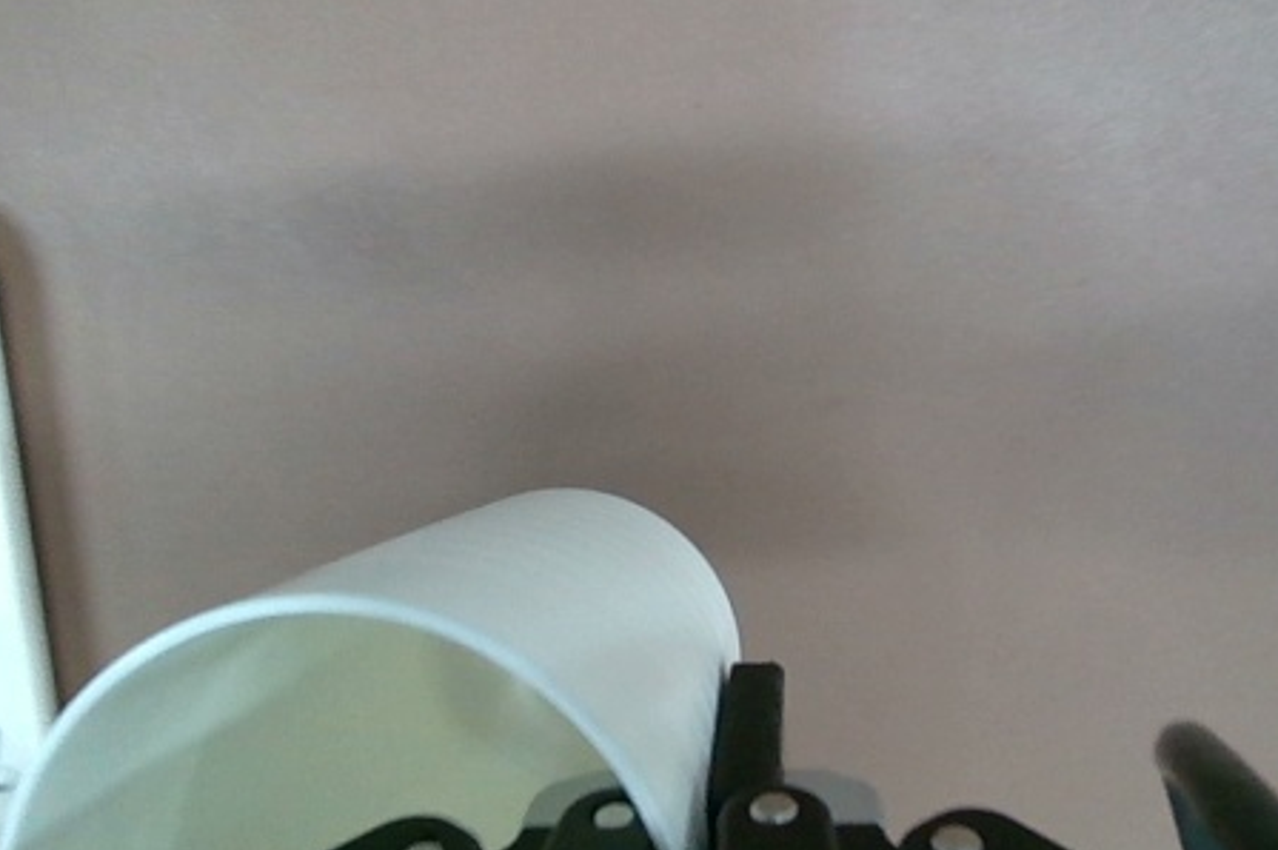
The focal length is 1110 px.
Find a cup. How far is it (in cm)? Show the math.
Pixel: (540, 640)
Endpoints: (44, 750), (712, 733)
Size in pixels = √((712 - 44)² + (750 - 733)²) = 668 px
Real size ≈ 7.2 cm
Depth = focal length × real size / size in pixels = 1110 × 7.2 / 668 = 12.0 cm
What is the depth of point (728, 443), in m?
0.323
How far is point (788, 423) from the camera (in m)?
0.320
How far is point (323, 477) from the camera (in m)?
0.338
